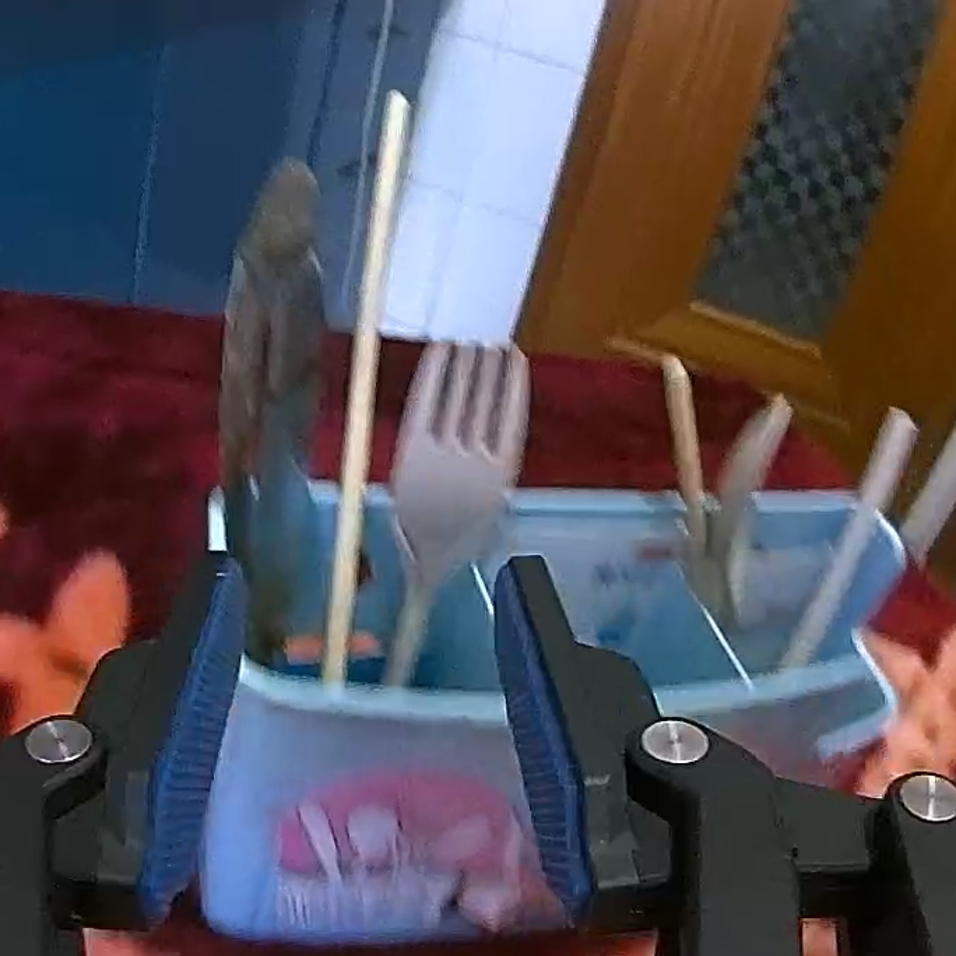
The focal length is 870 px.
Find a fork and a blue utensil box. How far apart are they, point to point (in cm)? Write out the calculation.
Fork: pixel (461, 440), depth ≈ 18.9 cm
Blue utensil box: pixel (368, 812), depth ≈ 15.7 cm
Offset across the image ≈ 7.6 cm
Depth offset = 18.9 - 15.7 = 3.2 cm
Total distance = √(offset across the image² + depth offset²) = √(7.6² + 3.2²) = 8.2 cm
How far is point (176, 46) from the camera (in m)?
0.887
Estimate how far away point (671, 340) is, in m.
1.465
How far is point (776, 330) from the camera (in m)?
1.406
